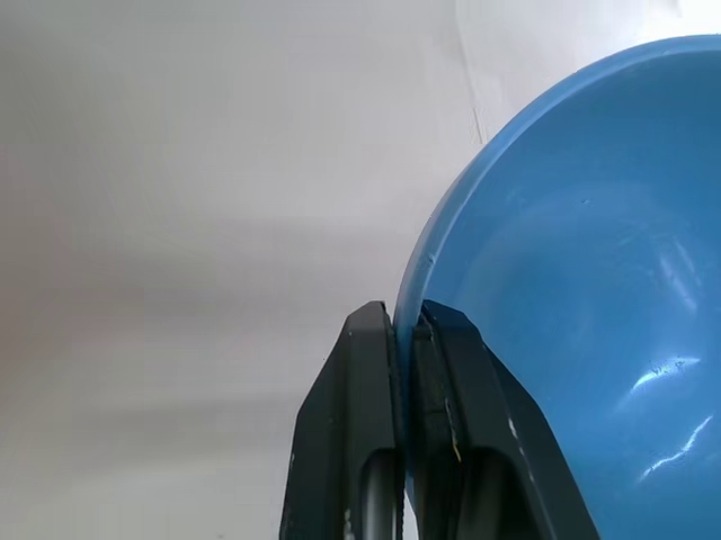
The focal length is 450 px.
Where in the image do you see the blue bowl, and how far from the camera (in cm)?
(563,293), 12.1 cm

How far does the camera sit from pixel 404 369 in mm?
76

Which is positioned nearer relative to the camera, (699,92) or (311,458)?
(311,458)

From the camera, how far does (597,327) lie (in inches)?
4.92

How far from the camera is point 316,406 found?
66 millimetres

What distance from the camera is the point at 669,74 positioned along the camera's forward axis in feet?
0.295

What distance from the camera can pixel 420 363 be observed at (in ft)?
0.232

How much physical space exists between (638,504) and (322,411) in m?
0.121

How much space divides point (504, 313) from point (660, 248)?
0.051 m

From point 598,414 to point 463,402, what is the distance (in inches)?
3.65

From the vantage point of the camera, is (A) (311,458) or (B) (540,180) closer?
(A) (311,458)

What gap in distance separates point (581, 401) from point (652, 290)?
3.8cm

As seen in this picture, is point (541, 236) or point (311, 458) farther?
point (541, 236)

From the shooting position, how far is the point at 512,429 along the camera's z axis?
0.061 m

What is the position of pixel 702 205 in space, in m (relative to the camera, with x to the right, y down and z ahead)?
(0.098, -0.018, 0.124)

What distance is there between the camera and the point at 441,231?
7.9cm

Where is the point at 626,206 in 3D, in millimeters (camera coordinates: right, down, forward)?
(75, -18, 121)

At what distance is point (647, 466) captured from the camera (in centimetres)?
13.3
